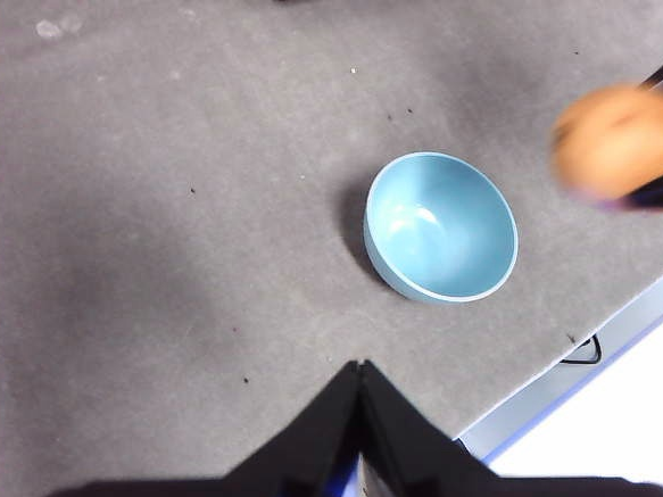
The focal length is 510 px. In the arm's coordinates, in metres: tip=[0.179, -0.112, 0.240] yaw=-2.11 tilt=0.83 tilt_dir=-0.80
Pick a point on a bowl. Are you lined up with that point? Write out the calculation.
Bowl: pixel (441, 228)
Where the gripper would land, going straight down: (261, 473)
Offset right in the picture ≈ 0.132 m
Offset up in the picture ≈ 0.191 m
Picture right, in the arm's axes = (cos(yaw), sin(yaw)) = (cos(-2.11), sin(-2.11)) = (-0.513, -0.858)
Picture up, in the arm's axes = (-sin(yaw), cos(yaw)) = (0.858, -0.513)
Move = offset right × picture right + offset up × picture up = 0.132 × (-0.513, -0.858) + 0.191 × (0.858, -0.513) = (0.096, -0.211) m
Target = tip + move = (0.179, -0.112) + (0.096, -0.211) = (0.275, -0.323) m
Length of the move = √(0.096² + (-0.211)²) = 0.232 m
Lined up (within 0.02 m)? 0.232 ≥ 0.02, so no
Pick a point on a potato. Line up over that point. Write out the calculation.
Potato: pixel (628, 139)
Where the gripper would land, going straight down: (261, 473)
Offset right in the picture ≈ 0.099 m
Offset up in the picture ≈ 0.098 m
Picture right, in the arm's axes = (cos(yaw), sin(yaw)) = (cos(-2.11), sin(-2.11)) = (-0.513, -0.858)
Picture up, in the arm's axes = (-sin(yaw), cos(yaw)) = (0.858, -0.513)
Move = offset right × picture right + offset up × picture up = 0.099 × (-0.513, -0.858) + 0.098 × (0.858, -0.513) = (0.033, -0.135) m
Target = tip + move = (0.179, -0.112) + (0.033, -0.135) = (0.212, -0.247) m
Length of the move = √(0.033² + (-0.135)²) = 0.139 m
Already lined up (within 0.02 m)? 0.139 ≥ 0.02, so no
